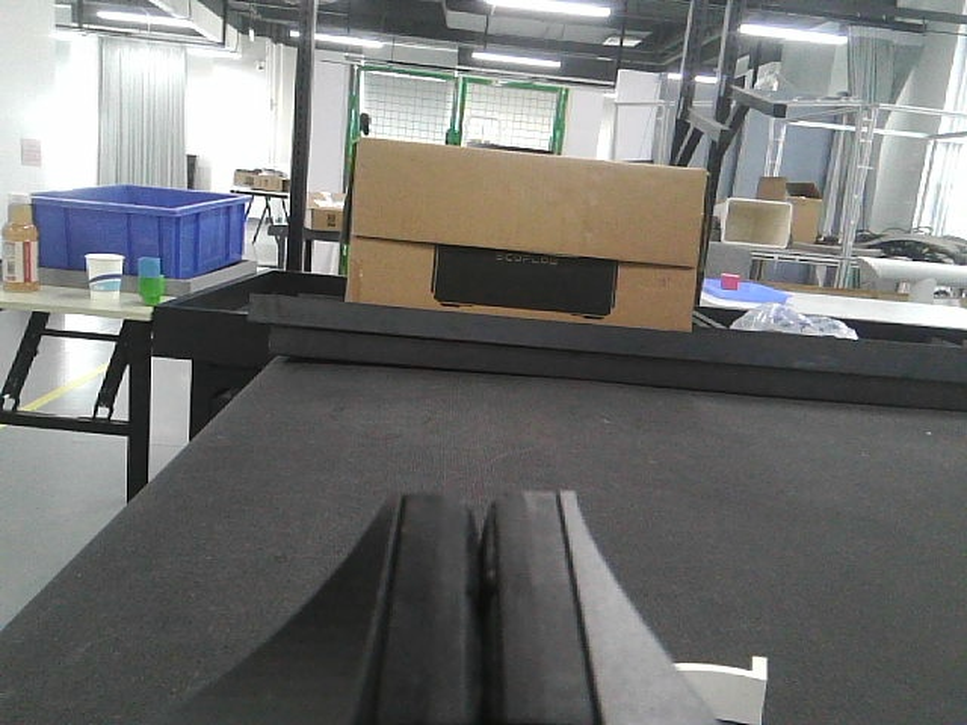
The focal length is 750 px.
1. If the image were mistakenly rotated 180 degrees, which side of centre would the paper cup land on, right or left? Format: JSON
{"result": "right"}
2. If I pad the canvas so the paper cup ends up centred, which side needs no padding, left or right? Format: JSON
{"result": "right"}
